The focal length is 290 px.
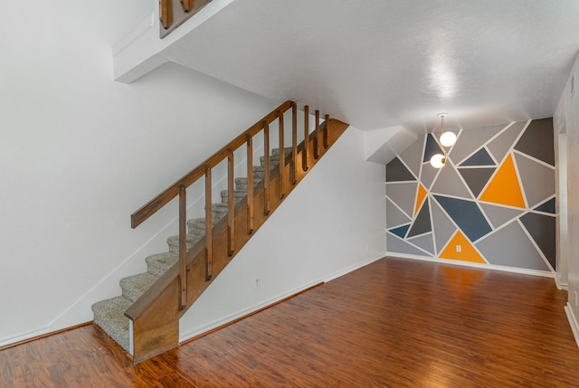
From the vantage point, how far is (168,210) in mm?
3680

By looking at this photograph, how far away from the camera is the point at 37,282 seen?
2.76 meters

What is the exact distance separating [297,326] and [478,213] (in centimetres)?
431

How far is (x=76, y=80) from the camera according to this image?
9.70ft

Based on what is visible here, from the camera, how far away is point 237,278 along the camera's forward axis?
3.27m

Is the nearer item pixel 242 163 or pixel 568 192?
pixel 568 192

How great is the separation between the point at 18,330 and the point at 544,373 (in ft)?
14.5

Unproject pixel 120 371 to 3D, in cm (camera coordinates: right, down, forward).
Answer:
(-130, 136, 225)

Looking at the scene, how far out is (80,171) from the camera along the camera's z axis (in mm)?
2988

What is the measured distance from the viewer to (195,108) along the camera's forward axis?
392cm

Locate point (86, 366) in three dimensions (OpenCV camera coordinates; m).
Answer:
(-1.60, 1.36, 2.30)

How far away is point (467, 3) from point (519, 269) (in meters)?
4.98

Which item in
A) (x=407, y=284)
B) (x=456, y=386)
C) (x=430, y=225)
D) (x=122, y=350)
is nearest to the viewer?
(x=456, y=386)

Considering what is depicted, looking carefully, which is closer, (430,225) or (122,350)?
(122,350)

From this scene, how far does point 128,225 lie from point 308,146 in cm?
250

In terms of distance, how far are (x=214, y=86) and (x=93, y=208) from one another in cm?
222

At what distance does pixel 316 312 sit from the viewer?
3439 millimetres

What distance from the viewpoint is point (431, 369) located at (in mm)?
2309

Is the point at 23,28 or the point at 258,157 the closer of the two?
the point at 23,28

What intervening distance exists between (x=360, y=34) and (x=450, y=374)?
2708 mm

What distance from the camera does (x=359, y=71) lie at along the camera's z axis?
2941mm

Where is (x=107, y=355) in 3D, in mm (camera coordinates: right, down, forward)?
(-1522, 1352, 2449)

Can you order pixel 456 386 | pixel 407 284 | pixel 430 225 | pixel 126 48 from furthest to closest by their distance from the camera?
1. pixel 430 225
2. pixel 407 284
3. pixel 126 48
4. pixel 456 386
